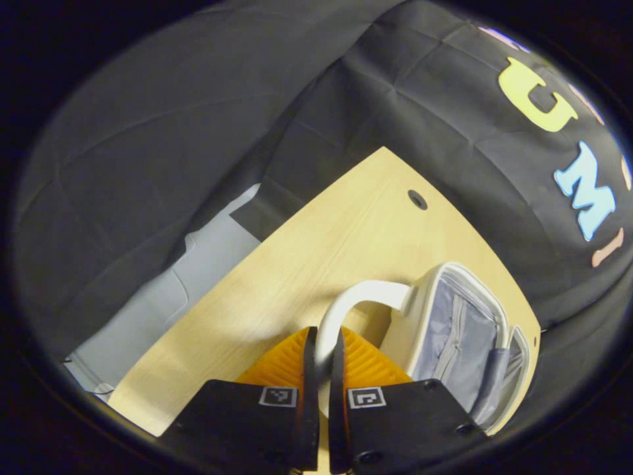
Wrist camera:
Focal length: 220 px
Q1. How far is pixel (159,279) beyond pixel (456,291) as seen from the camera? [cm]
A1. Roughly 45 centimetres.

Q2. Of the two, pixel (279,212) and pixel (333,288), which one is farther back?
A2. Pixel (279,212).

Q3. In the actual world, pixel (217,271) is how far from pixel (255,384)? [cm]
A3. Roughly 83 centimetres.

Q4. Estimate the depth separation of pixel (190,280) relative to pixel (255,384). [cm]
A4. Roughly 66 centimetres.

